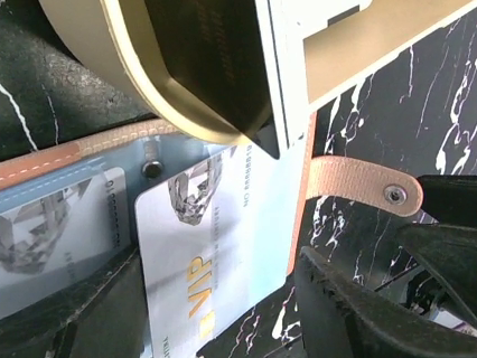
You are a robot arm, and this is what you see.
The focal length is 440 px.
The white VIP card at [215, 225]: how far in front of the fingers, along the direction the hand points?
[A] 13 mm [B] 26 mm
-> [A]
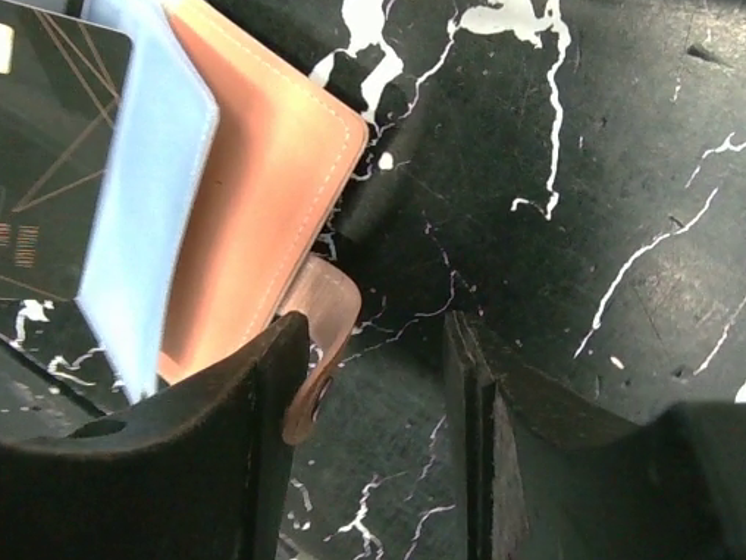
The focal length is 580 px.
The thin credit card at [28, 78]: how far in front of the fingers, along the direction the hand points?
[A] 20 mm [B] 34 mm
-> [B]
